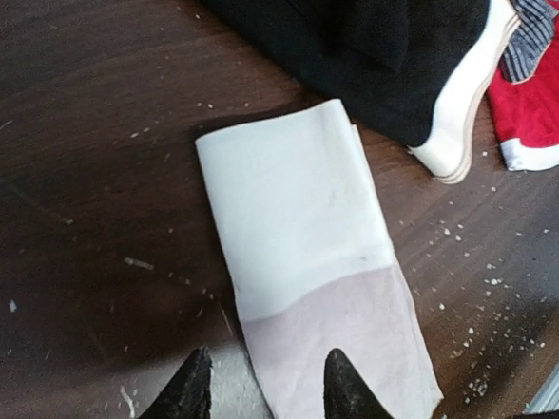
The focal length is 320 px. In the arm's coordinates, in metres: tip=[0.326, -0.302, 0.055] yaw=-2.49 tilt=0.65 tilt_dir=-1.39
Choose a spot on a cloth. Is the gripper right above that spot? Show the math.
Cloth: pixel (318, 281)
Going straight down, the gripper lands at: (243, 338)
Gap right in the image ≈ 0.031 m
Gap up in the image ≈ 0.023 m
Image right, in the arm's axes = (cos(yaw), sin(yaw)) = (cos(-2.49), sin(-2.49)) = (-0.795, -0.606)
Image up, in the arm's axes = (-sin(yaw), cos(yaw)) = (0.606, -0.795)
Move = gap right × image right + gap up × image up = 0.031 × (-0.795, -0.606) + 0.023 × (0.606, -0.795) = (-0.011, -0.037) m
New position = tip + move = (0.326, -0.302) + (-0.011, -0.037) = (0.315, -0.339) m
Distance to move = √((-0.011)² + (-0.037)²) = 0.039 m
Lined up (within 0.02 m)? 0.039 ≥ 0.02, so no
